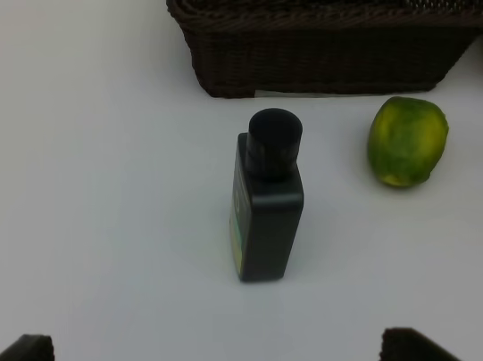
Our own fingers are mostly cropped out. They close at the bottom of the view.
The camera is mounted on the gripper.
(1) Must the jaws be moved left so they line up with the dark brown basket seen at (322, 45)? Yes or no?
Solution: No.
(2) Is the separation between the dark green pump bottle seen at (267, 200) and the tool tip below 130 mm? Yes or no?
Solution: No.
(3) so is the green round fruit seen at (406, 141) left of the tool tip or what
Yes or no?
Solution: No.
(4) As the gripper's camera sees it, which way, up or down, to aim at the dark brown basket seen at (322, 45)? Reply in plain English.
Solution: Up.
